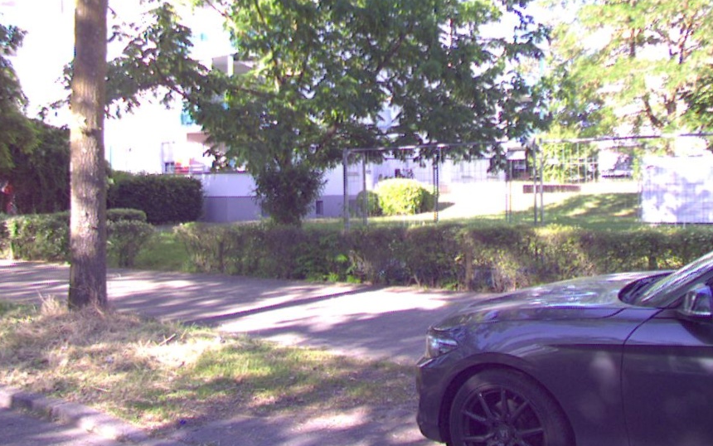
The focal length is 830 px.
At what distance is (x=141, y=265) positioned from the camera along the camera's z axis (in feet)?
54.2

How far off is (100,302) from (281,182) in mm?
8457

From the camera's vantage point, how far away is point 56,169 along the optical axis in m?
25.6

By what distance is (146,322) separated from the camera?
9141 mm

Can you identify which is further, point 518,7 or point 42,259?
point 42,259

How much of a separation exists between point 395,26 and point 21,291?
758 cm

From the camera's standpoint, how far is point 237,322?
9553 mm

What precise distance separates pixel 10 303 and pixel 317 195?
7.23 m

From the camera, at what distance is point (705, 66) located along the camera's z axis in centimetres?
2408

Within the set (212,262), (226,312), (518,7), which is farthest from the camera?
(518,7)

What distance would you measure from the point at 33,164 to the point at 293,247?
1472cm

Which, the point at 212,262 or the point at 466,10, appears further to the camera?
the point at 466,10

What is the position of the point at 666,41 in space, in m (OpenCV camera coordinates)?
(10.34, -5.88, 27.82)

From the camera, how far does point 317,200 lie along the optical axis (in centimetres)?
1729

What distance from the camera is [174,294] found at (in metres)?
12.1

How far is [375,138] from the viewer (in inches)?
751

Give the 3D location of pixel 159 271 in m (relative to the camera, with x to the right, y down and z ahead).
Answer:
(-3.76, 0.90, 15.61)

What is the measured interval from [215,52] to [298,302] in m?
22.3

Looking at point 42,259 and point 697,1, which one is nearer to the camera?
point 42,259

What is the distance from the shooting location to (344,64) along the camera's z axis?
18.1 metres

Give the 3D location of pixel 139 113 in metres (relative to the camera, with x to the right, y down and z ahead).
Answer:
(-4.27, -2.10, 16.04)

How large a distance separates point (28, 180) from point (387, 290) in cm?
1716

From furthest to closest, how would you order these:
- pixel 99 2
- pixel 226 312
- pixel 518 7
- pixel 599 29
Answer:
pixel 599 29 → pixel 518 7 → pixel 226 312 → pixel 99 2
